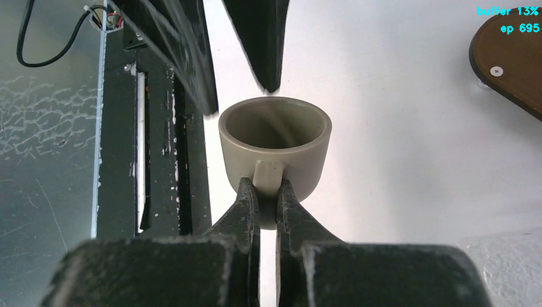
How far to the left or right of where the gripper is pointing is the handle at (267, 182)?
left: 1 millimetre
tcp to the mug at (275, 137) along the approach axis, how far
40 millimetres
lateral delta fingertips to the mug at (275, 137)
right: 3 millimetres
